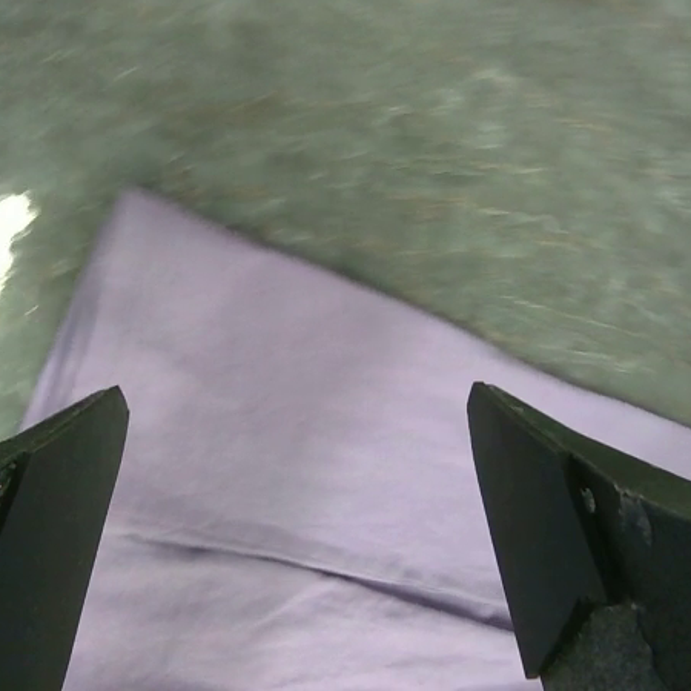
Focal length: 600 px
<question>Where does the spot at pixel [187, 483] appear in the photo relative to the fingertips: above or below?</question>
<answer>below</answer>
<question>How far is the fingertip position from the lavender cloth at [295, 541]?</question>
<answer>168 mm</answer>
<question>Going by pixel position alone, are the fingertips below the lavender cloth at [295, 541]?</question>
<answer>no</answer>
